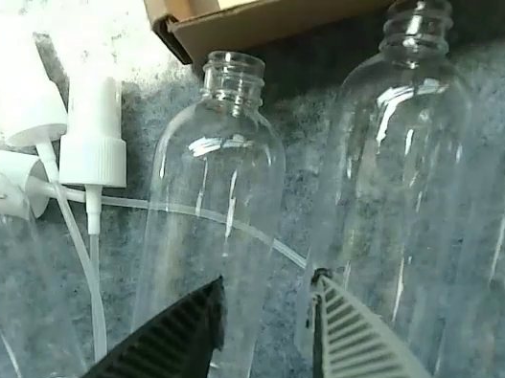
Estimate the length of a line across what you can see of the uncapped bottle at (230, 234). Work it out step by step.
Physical span: about 5.1 cm
Edge pixels: (146, 223), (279, 241)
Span in the image = sqrt((279 - 146)^2 + (241 - 223)^2) = 134 px
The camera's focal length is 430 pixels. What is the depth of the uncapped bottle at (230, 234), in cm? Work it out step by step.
Distance = focal length * physical span / span in the image = 430 * 5.1 / 134 = 16.4 cm
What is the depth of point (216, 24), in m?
0.118
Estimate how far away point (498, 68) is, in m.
0.148
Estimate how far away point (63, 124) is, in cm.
15.3
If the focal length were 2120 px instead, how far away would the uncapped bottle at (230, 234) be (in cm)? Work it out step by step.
Distance = focal length * physical span / span in the image = 2120 * 5.1 / 134 = 80.7 cm
